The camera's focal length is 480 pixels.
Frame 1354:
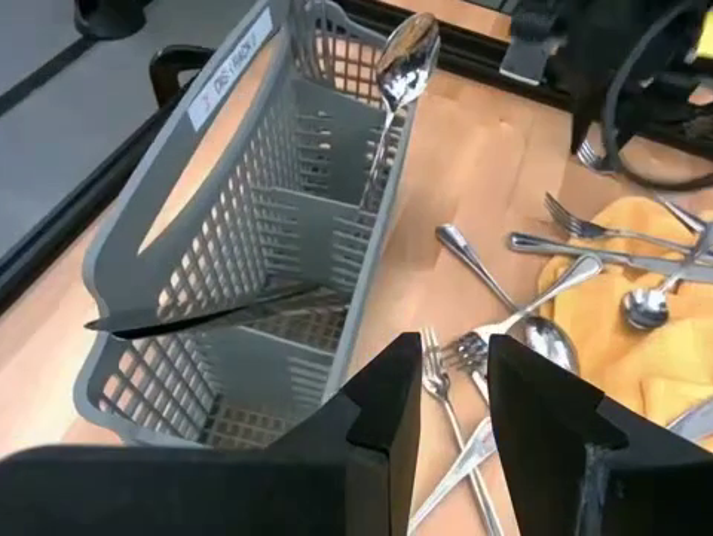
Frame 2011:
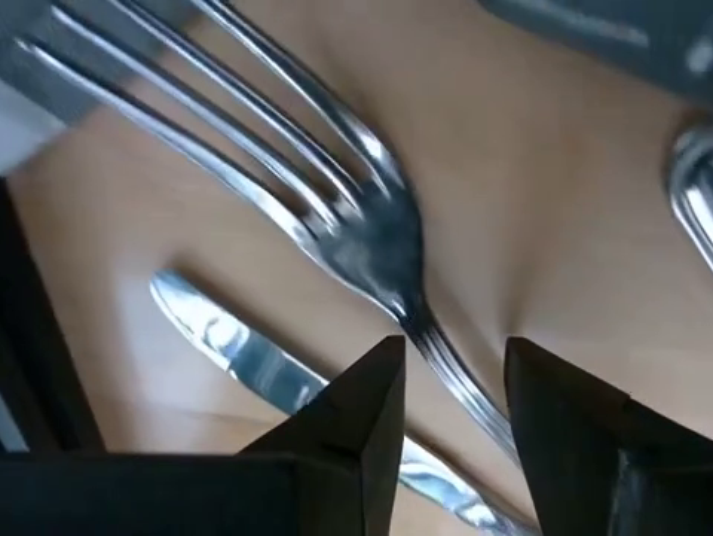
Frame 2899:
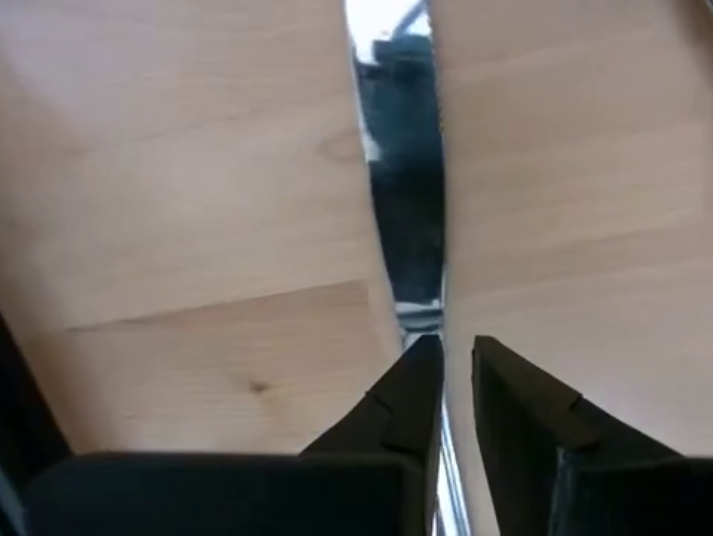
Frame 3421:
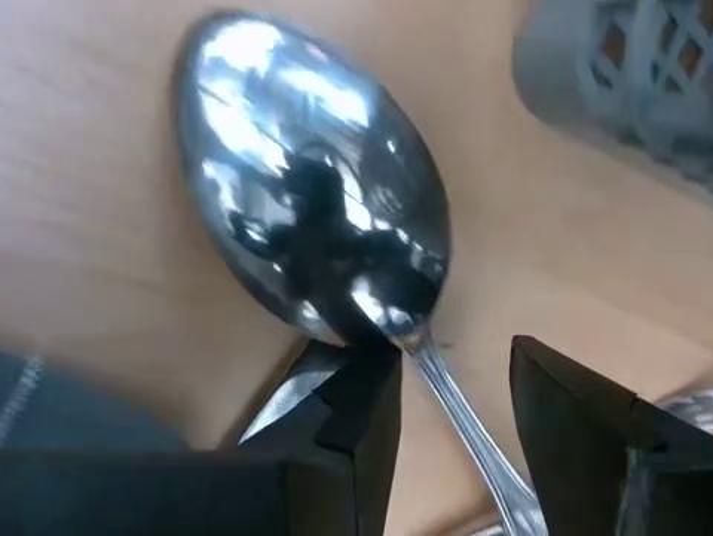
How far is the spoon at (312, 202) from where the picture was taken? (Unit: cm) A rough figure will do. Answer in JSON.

{"answer_cm": 8}

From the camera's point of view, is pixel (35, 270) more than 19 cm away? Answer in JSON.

{"answer": false}

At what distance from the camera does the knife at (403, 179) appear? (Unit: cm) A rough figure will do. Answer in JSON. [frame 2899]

{"answer_cm": 12}

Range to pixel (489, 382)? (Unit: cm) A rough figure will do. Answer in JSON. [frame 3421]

{"answer_cm": 13}

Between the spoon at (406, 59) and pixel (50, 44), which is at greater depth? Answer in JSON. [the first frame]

{"answer": "pixel (50, 44)"}

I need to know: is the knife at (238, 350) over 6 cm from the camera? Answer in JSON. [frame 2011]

{"answer": true}

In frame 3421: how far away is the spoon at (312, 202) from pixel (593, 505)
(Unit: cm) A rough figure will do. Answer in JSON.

{"answer_cm": 6}

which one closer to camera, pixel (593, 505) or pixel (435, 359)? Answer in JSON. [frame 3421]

{"answer": "pixel (593, 505)"}

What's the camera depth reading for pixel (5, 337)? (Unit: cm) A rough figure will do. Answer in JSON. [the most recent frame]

{"answer_cm": 8}

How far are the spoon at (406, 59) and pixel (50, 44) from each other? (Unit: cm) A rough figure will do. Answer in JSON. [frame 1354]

{"answer_cm": 215}

